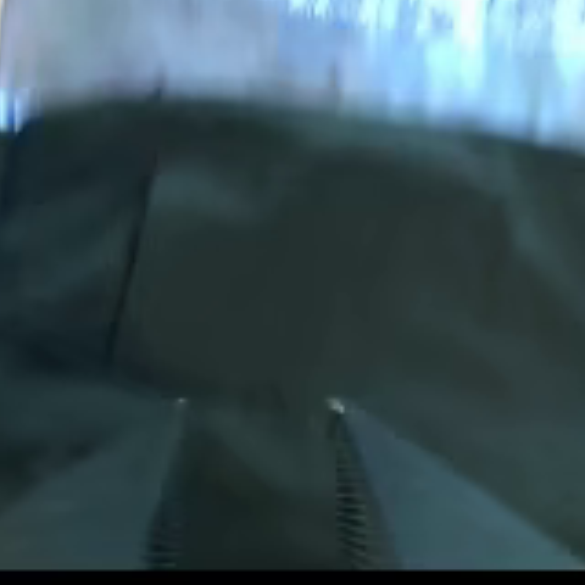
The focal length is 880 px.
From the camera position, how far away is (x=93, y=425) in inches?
15.62

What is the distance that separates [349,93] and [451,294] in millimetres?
123

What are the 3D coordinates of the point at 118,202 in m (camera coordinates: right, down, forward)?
(-0.086, -0.044, 0.430)

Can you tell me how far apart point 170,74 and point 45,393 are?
0.180 metres

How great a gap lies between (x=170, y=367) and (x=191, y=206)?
0.081m

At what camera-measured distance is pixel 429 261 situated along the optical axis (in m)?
0.473

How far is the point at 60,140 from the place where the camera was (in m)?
0.431

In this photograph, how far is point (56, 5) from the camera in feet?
1.480

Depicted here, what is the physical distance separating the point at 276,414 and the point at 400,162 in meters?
0.153

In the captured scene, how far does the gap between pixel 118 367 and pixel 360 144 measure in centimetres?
17.6

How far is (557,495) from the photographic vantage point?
1.554ft

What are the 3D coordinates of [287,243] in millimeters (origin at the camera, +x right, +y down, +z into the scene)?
(-3, -25, 450)

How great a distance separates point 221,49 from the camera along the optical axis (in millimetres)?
470

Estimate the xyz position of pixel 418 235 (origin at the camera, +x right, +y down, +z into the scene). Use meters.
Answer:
(0.067, -0.030, 0.473)

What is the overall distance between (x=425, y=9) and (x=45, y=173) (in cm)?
23.6

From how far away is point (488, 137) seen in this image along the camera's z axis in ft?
1.646

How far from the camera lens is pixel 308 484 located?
0.430m

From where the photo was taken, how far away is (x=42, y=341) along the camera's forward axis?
40.3 centimetres
